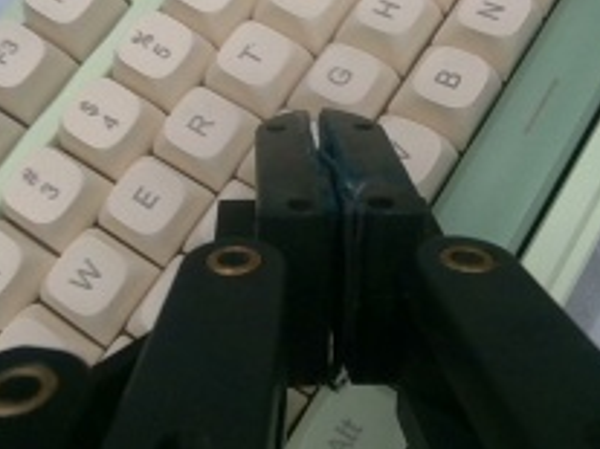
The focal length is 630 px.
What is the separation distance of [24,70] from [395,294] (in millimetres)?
95

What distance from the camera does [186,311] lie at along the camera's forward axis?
69mm

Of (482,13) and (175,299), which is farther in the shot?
(482,13)

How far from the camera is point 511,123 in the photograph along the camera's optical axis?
12.1 centimetres

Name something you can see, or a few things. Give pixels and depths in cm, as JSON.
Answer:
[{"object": "keyboard", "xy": [102, 88], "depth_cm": 12.9}]

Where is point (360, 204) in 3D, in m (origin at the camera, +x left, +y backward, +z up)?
(-0.008, -0.083, 0.003)

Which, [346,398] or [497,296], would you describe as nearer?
[497,296]

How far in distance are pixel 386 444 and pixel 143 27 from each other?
0.096 m

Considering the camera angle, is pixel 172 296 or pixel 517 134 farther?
pixel 517 134

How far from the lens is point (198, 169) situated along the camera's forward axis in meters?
0.126

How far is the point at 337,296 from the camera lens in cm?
8.9

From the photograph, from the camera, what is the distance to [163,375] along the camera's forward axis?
0.198 ft

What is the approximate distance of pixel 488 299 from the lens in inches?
2.80

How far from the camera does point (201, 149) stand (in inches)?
4.95

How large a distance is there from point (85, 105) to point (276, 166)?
5.5 cm

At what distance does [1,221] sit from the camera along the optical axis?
12.6 centimetres

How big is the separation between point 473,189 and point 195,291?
0.065 meters

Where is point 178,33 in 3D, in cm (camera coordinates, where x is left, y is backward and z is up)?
(2.6, -13.2, 4.1)
